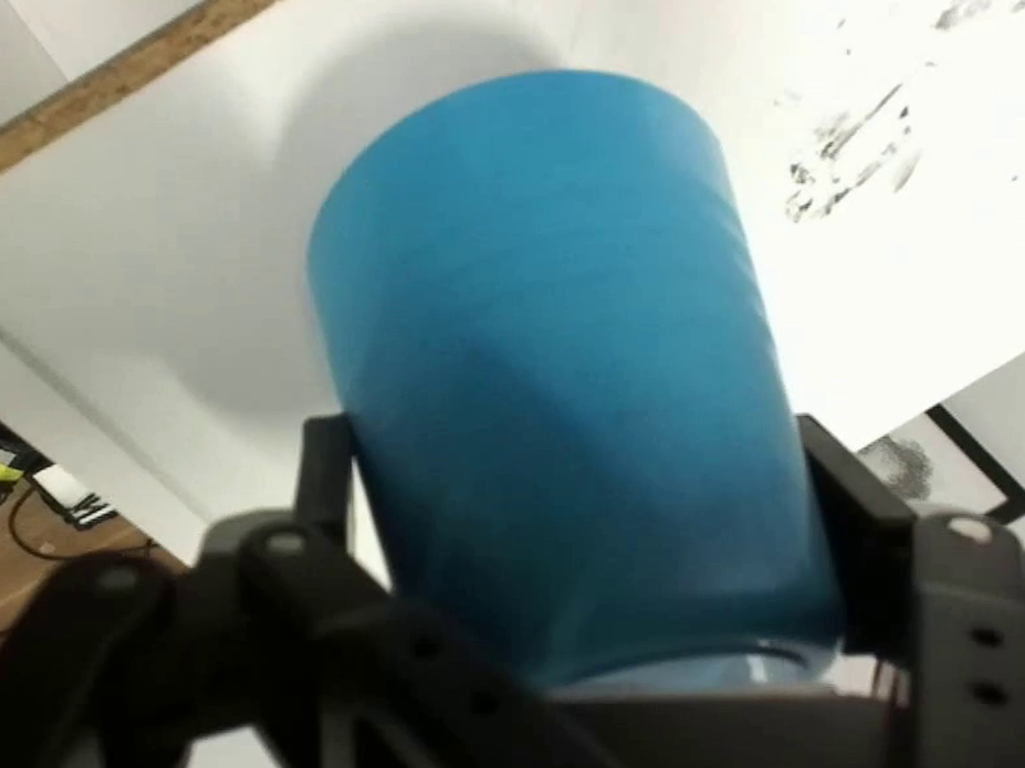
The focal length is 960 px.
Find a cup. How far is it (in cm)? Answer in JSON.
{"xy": [553, 326], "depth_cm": 13.2}
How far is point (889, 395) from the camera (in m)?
0.337
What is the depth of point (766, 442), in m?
0.131
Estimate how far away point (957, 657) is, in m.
0.089
